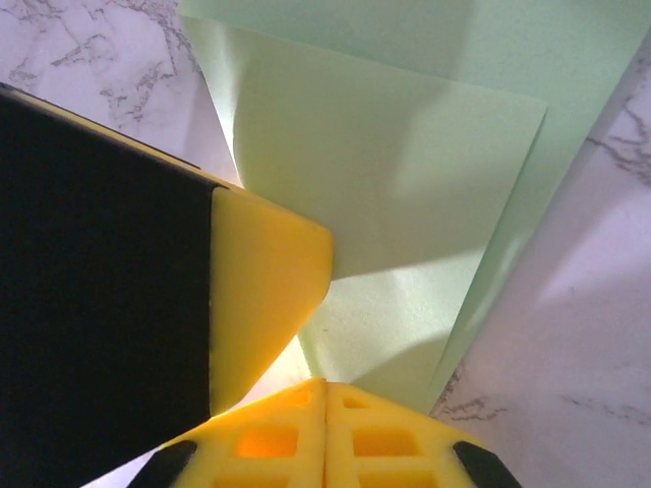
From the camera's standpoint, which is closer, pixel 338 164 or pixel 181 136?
pixel 338 164

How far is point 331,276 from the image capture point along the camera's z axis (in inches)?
3.52

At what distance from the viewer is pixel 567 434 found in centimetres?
7.2

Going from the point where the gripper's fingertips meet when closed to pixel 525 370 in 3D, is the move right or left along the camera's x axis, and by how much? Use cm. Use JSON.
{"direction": "right", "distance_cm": 3.7}

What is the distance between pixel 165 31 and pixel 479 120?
8.9 cm

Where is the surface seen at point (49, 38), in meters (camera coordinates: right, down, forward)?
(-0.094, -0.071, 0.135)

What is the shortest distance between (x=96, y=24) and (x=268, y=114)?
0.248 ft

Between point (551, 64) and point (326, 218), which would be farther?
point (326, 218)

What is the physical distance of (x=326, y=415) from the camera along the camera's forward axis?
73mm

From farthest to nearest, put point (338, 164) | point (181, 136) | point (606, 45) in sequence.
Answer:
point (181, 136) > point (338, 164) > point (606, 45)

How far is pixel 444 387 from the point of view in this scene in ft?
0.269

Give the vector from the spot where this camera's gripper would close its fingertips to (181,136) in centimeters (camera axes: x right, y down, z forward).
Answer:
(-4.0, -6.7, 1.7)

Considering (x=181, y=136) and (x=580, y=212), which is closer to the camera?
(x=580, y=212)

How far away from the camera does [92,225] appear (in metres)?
0.046

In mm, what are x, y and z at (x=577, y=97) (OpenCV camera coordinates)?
(43, -25, 67)

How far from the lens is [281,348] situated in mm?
72

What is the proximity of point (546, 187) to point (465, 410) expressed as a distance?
4.6cm

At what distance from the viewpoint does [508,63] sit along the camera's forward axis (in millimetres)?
71

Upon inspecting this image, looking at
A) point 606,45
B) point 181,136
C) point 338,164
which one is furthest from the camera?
point 181,136

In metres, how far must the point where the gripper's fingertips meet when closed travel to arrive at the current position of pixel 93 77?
0.121

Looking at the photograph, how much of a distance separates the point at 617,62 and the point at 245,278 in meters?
0.069

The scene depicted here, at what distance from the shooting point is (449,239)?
0.254 ft

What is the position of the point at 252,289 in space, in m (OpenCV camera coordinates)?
(-0.011, 0.006, 0.061)

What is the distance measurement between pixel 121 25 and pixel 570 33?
118 millimetres

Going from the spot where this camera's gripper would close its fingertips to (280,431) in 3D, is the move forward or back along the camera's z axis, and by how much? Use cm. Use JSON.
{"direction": "back", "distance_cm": 2.3}

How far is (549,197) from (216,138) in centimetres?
7.9

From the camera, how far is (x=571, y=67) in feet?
0.220
